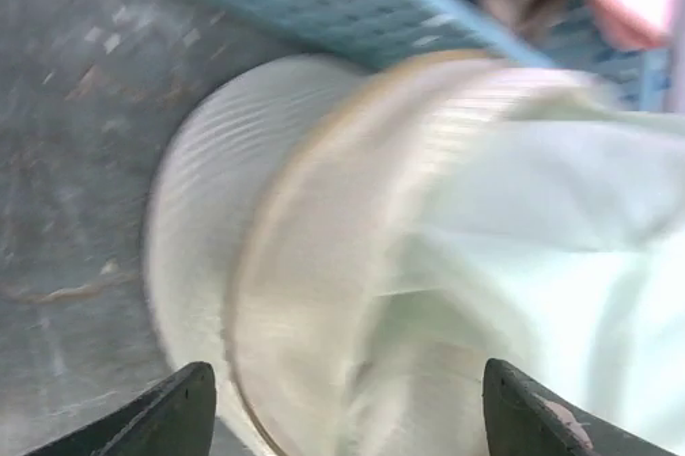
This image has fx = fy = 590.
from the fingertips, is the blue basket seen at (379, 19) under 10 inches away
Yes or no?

yes

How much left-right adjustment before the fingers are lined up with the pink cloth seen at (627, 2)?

right 5.4 inches

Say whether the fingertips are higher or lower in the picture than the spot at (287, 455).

higher

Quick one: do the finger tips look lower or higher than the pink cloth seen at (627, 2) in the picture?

lower

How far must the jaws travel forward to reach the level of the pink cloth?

8.5 inches

